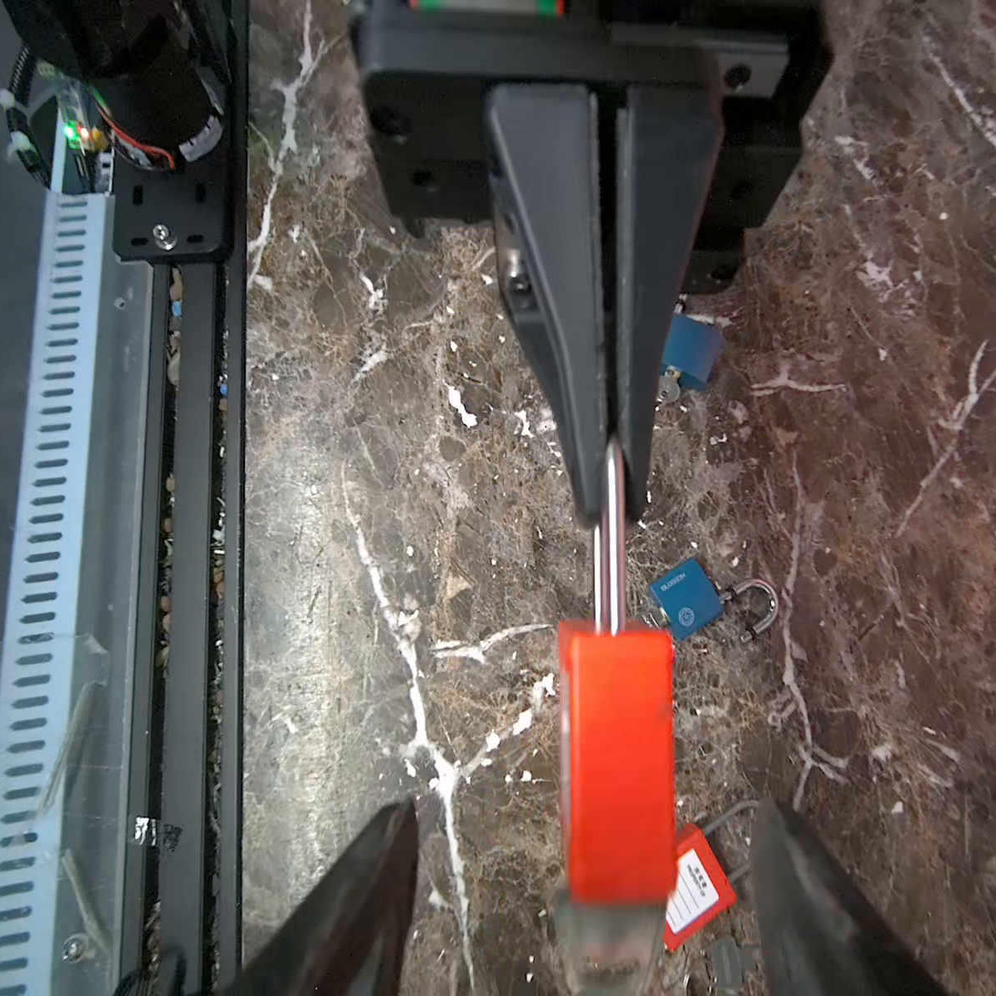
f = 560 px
Prompt: After a quarter turn clockwise of the image, which of the steel shackle at pixel (609, 569) or the red block-bodied padlock at pixel (617, 749) lies closer to the left edge?
Response: The red block-bodied padlock

Prompt: If a photographer sorted just the small blue padlock at pixel (686, 594) and the steel shackle at pixel (609, 569) into near and far layers, would the steel shackle at pixel (609, 569) go in the foreground or the background?
Response: The foreground

Prompt: Would the horizontal pixel coordinate of the centre be larger than that of the small blue padlock at pixel (686, 594)?
Response: No

